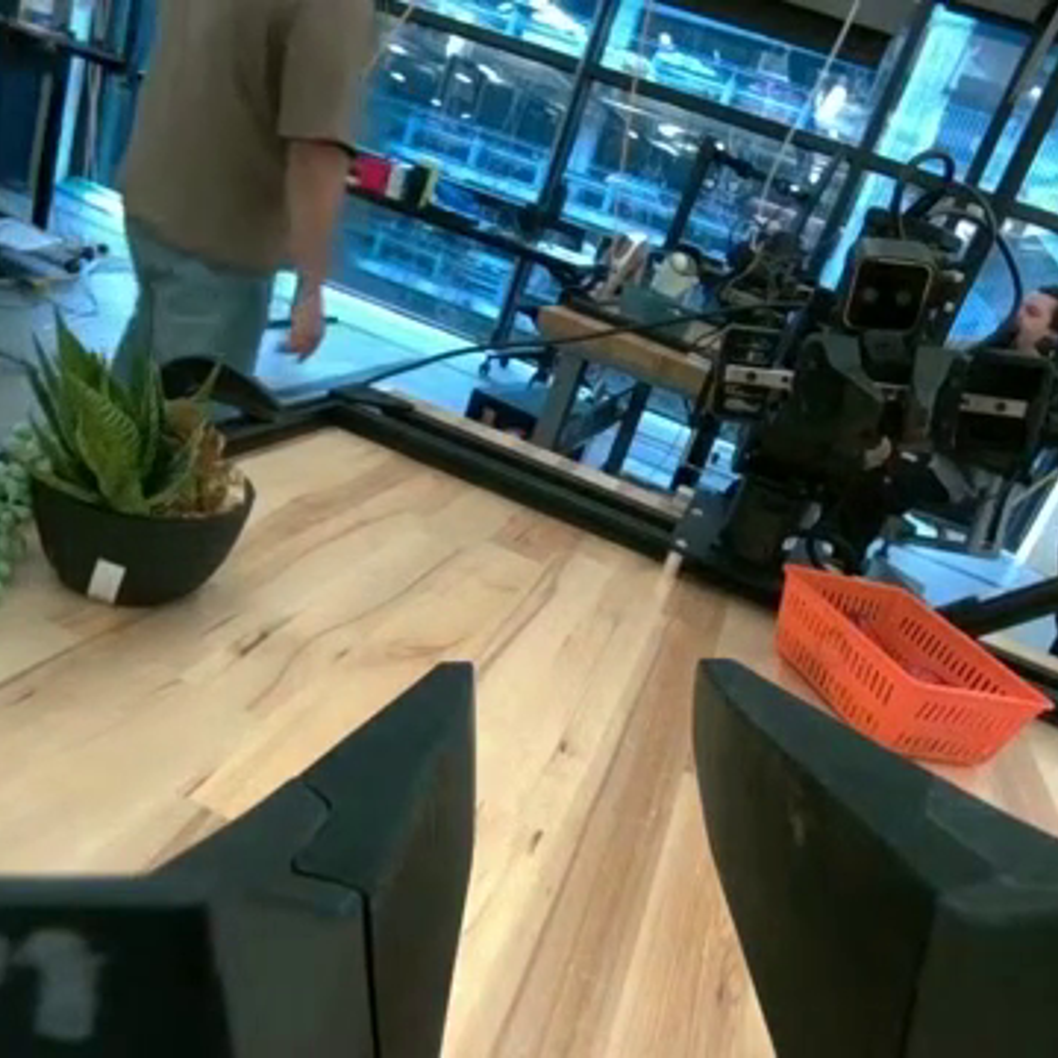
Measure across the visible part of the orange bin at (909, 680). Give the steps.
Actual size ≈ 15.9 cm
Edges: (786, 586), (998, 748)
Size in the image = √((998 − 786)² + (748 − 586)²) = 267 px
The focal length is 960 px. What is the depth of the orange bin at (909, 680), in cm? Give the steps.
Distance = focal length × actual size ÷ size in the image = 960 × 15.9 ÷ 267 = 57.2 cm
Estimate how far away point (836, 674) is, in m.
0.595
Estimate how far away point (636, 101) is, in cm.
373.0
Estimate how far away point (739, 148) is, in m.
3.710
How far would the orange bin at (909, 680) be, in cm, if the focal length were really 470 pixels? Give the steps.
Distance = focal length × actual size ÷ size in the image = 470 × 15.9 ÷ 267 = 28.0 cm
